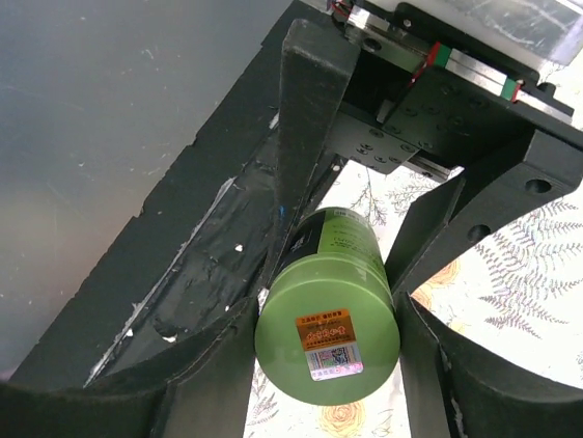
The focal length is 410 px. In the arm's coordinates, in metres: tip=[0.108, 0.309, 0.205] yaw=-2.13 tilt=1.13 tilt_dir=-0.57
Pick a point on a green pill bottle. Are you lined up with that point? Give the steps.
Green pill bottle: pixel (328, 343)
Spot straight below the gripper: (328, 306)
Error right in the image ≈ 0.000 m
Error up in the image ≈ -0.014 m
Image right, in the arm's axes = (cos(yaw), sin(yaw)) = (cos(-2.13), sin(-2.13)) = (-0.531, -0.848)
Image up, in the arm's axes = (-sin(yaw), cos(yaw)) = (0.848, -0.531)
Move = error right · image right + error up · image up = 0.000 · (-0.531, -0.848) + (-0.014) · (0.848, -0.531) = (-0.012, 0.007) m
Goal = tip + move = (0.108, 0.309) + (-0.012, 0.007) = (0.096, 0.316) m
Length of the move = √((-0.012)² + 0.007²) = 0.014 m
Lined up (within 0.02 m)? 0.014 < 0.02, so yes
